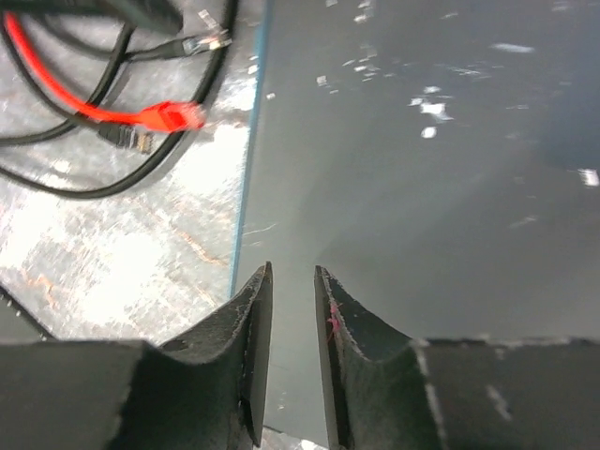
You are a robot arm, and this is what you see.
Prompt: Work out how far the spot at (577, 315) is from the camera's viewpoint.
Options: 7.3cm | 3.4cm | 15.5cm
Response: 15.5cm

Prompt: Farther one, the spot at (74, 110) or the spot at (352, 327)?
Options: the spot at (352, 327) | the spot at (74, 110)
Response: the spot at (74, 110)

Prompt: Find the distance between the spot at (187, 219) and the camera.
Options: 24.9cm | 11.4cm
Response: 24.9cm

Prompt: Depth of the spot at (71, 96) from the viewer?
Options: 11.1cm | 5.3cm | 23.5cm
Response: 23.5cm

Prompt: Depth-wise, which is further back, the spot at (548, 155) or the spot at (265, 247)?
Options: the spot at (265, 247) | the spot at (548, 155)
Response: the spot at (265, 247)

